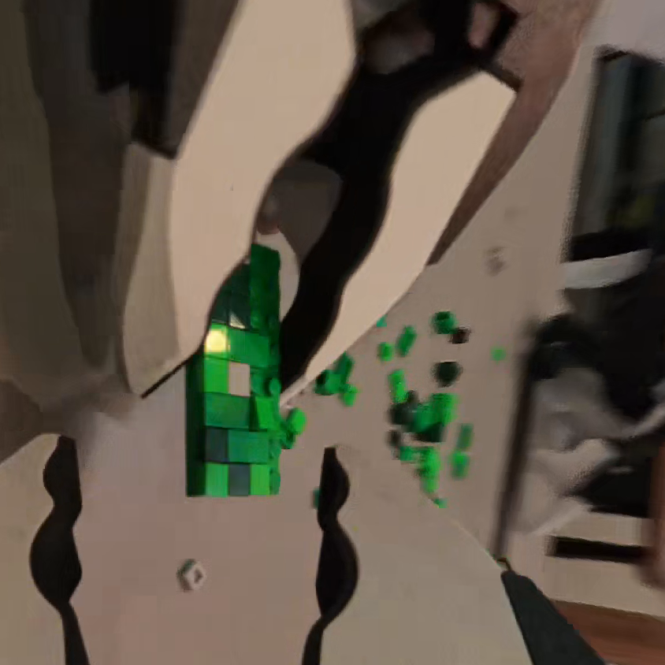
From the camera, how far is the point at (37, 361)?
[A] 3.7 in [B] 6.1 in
B
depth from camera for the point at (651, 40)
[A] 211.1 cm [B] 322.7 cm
B
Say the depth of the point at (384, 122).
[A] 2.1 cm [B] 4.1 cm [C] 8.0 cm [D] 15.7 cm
D
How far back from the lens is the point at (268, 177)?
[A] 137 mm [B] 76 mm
A
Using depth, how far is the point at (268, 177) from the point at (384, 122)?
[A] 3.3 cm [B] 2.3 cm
A
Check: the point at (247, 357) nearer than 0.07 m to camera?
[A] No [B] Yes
A
